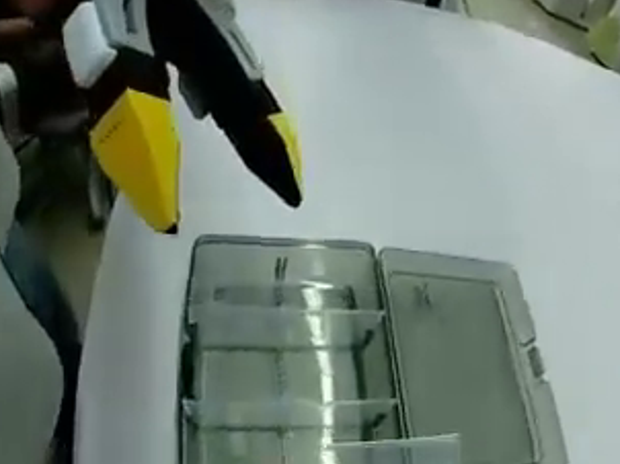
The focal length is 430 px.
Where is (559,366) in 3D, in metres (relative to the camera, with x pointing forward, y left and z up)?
(0.297, -0.202, -0.104)

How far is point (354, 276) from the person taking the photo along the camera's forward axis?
296mm

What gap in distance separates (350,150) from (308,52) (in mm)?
199

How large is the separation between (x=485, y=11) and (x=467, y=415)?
374.1cm

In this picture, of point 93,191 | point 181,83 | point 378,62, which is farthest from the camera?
point 93,191

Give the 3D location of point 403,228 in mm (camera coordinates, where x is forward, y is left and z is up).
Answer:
(359, -78, 3)

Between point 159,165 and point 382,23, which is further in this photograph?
point 382,23

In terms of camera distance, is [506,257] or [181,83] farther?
[506,257]

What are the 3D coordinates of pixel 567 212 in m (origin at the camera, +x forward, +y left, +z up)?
(0.419, -0.281, 0.031)

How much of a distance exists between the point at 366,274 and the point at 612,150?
0.522 m

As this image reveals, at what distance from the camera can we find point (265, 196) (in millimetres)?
360

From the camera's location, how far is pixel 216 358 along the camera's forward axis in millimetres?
267

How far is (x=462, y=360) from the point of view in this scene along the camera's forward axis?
0.273 metres

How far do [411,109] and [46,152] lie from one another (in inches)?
55.00

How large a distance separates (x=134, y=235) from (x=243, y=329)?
0.129 m

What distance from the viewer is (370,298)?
0.278m

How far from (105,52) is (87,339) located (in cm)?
20.2

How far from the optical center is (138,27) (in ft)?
0.478

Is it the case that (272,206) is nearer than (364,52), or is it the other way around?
(272,206)

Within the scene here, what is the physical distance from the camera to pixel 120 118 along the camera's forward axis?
0.436ft

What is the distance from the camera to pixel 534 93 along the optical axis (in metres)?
0.592

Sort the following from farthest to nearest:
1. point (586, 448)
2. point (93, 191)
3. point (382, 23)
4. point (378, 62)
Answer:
1. point (93, 191)
2. point (382, 23)
3. point (378, 62)
4. point (586, 448)

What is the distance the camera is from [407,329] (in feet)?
0.901
